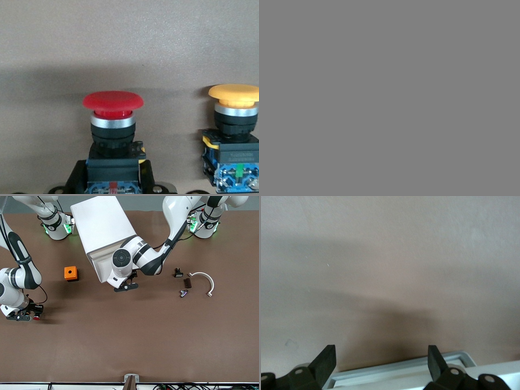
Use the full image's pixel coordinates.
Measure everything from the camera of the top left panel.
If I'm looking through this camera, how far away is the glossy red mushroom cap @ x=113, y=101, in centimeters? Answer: 13.4 centimeters
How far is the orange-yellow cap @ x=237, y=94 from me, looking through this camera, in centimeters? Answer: 15.0 centimeters
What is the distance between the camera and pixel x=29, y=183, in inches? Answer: 7.3 inches
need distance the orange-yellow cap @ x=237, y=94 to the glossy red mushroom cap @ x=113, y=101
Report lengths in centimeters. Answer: 8.5 centimeters
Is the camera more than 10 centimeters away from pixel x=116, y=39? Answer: yes
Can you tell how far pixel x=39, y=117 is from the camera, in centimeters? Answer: 17.7 centimeters
